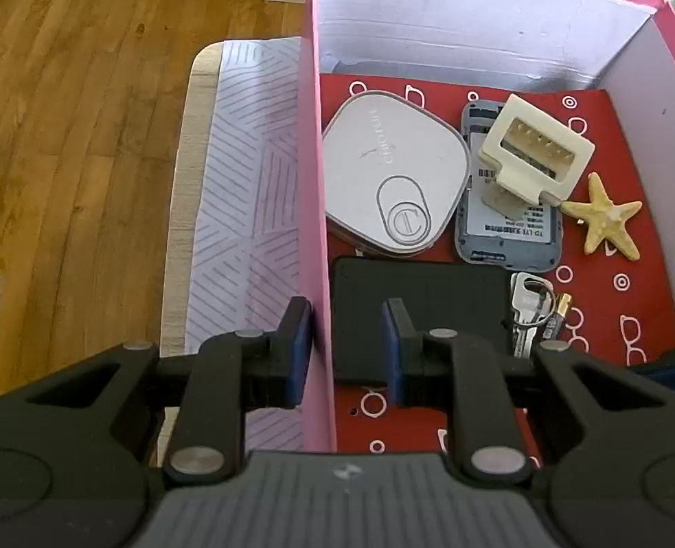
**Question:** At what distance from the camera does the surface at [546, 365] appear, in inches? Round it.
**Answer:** Approx. 3 in.

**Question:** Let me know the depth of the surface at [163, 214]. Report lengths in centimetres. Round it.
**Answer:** Approx. 99 cm.

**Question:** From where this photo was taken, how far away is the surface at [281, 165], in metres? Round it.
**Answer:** Approx. 0.27 m.

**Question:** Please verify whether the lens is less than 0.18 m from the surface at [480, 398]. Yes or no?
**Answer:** Yes.

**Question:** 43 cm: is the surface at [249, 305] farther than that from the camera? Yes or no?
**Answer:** No.

